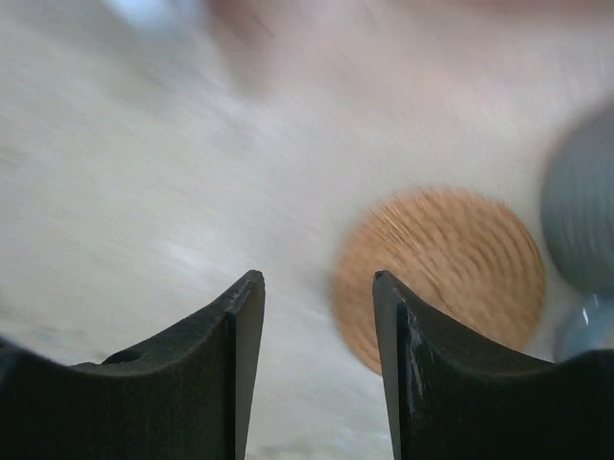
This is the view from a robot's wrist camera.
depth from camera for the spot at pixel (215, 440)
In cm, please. The camera is 8.0cm from the spot at pixel (215, 440).
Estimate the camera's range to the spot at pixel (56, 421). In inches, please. About 1.5in.
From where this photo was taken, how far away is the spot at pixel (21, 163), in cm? Close to 22.0cm.
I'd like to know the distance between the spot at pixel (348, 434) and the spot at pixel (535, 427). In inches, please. Just about 7.6in.
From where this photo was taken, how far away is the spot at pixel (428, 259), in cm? 19.8cm, roughly.
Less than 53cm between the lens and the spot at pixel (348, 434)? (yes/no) yes
